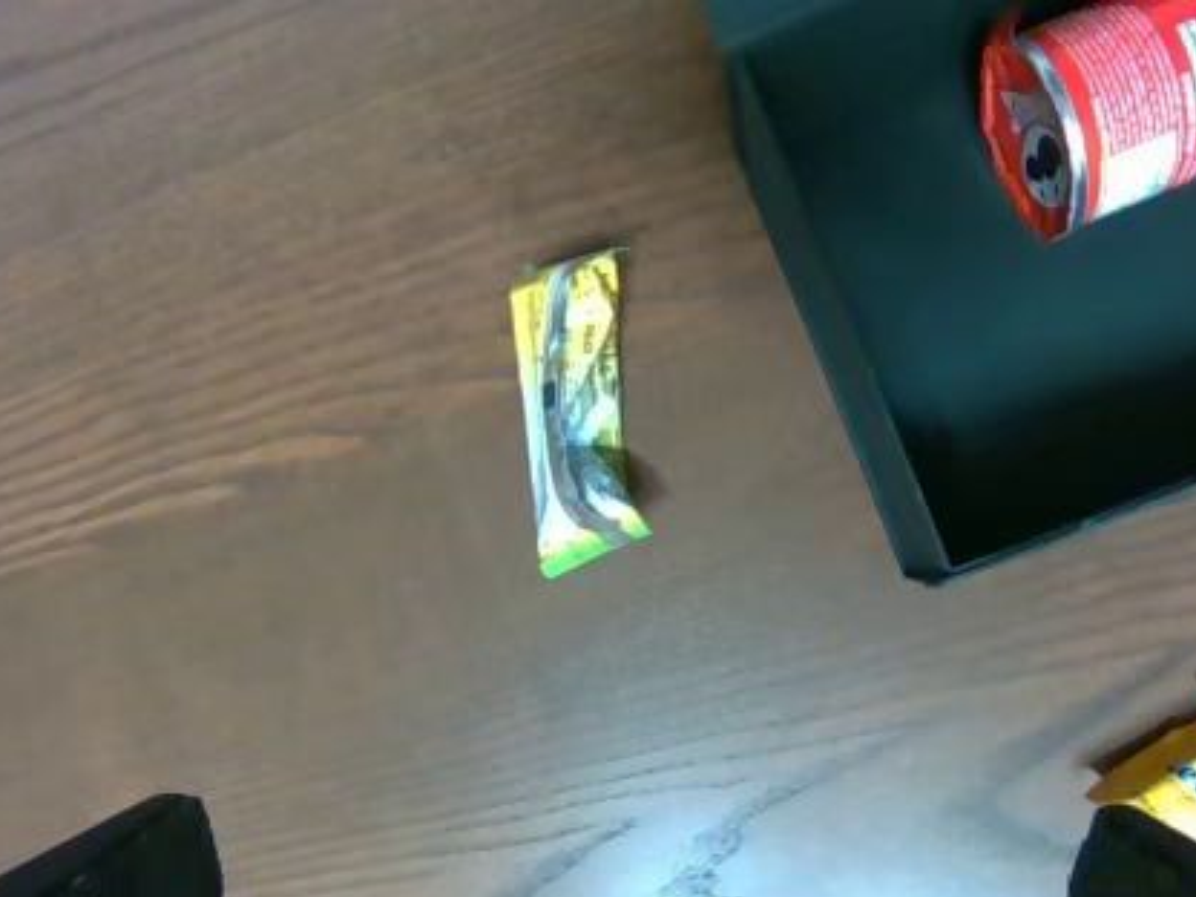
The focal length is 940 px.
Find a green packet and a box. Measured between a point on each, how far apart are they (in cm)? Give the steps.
Green packet: at (587, 518), depth ~ 34.5 cm
Box: at (1068, 375), depth ~ 34.7 cm
Gap across the image ~ 18.6 cm
Depth gap = 34.7 - 34.5 = 0.2 cm
Distance = sqrt(gap across the image**2 + depth gap**2) = sqrt(18.6**2 + 0.2**2) = 18.6 cm
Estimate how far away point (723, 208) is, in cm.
37.3
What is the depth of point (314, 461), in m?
0.40
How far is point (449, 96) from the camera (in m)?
0.40
